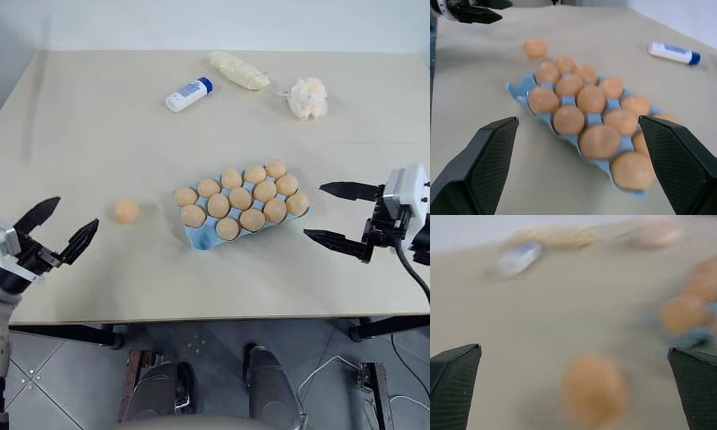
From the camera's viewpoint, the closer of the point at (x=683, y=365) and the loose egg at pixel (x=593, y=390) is the point at (x=683, y=365).
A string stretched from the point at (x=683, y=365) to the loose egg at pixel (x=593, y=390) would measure 0.084 metres.
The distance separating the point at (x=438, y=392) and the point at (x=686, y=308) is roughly 0.222 metres.
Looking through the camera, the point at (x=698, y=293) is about 0.273 metres away.
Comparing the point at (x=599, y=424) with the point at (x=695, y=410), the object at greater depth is the point at (x=599, y=424).
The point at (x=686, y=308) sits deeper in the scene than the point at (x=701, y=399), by 0.161 metres.
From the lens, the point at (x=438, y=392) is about 0.064 metres away.
